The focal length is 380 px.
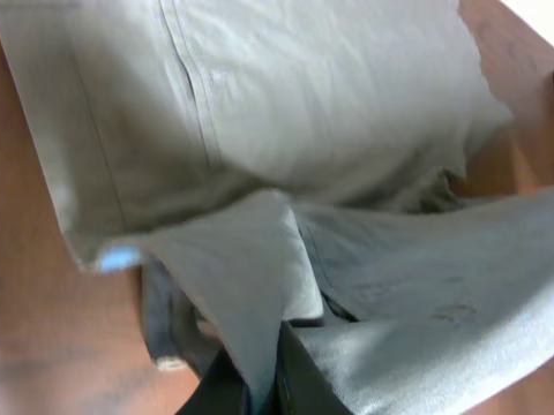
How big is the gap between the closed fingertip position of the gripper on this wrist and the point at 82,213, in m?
0.18

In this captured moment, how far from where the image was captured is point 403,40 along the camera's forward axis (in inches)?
17.59

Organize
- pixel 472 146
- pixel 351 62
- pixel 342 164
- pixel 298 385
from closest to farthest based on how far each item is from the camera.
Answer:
1. pixel 298 385
2. pixel 342 164
3. pixel 351 62
4. pixel 472 146

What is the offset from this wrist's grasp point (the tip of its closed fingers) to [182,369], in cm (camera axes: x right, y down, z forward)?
(-5.9, 7.6, 15.5)

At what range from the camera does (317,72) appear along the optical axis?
35.7 centimetres

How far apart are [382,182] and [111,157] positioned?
25.4 cm

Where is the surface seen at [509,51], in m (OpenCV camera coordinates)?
(0.374, -0.252, 0.614)

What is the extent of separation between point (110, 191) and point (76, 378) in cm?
11.3

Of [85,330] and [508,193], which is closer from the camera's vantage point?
[85,330]

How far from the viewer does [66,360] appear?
0.696ft

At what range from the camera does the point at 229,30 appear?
30.4 cm

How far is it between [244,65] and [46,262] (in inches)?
8.17

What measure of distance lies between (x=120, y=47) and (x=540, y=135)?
2.205ft

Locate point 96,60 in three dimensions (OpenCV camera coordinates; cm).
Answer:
(-11.9, -9.7, 24.1)

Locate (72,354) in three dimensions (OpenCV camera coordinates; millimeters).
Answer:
(-121, 87, 214)

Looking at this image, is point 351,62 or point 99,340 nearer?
point 99,340

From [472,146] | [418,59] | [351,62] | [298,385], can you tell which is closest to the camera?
[298,385]

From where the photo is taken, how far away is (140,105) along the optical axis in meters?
0.25

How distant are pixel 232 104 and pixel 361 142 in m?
0.15

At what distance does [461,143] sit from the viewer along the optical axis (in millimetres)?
481

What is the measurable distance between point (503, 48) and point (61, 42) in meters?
0.64

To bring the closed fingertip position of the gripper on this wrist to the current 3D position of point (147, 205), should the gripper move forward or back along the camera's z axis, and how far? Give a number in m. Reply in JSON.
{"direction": "forward", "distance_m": 0.149}

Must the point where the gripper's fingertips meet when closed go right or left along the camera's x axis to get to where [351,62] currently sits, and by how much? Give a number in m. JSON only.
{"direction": "right", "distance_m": 0.081}

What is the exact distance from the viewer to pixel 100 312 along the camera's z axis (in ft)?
0.74

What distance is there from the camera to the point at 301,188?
324 mm

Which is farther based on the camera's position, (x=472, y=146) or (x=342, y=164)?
(x=472, y=146)

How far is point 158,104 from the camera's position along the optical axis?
10.20 inches
